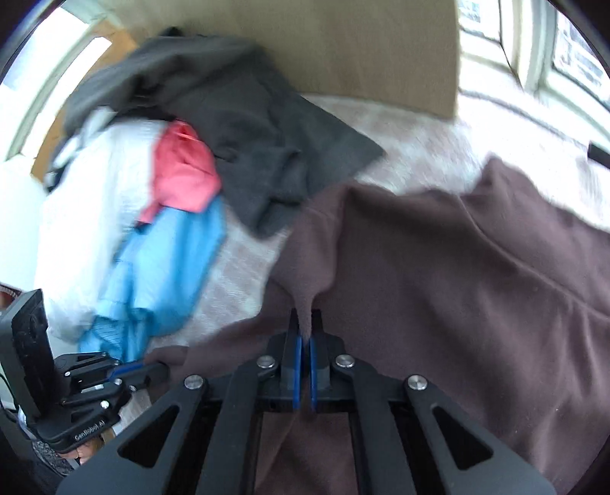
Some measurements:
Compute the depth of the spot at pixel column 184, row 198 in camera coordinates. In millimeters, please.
approx. 177 millimeters
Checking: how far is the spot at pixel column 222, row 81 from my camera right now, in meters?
approx. 0.173 meters
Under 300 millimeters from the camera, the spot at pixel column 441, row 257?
yes
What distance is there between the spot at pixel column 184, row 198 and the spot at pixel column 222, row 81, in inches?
approx. 4.9 inches
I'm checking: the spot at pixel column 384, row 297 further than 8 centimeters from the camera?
yes
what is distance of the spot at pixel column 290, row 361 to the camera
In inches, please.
approx. 3.2 inches
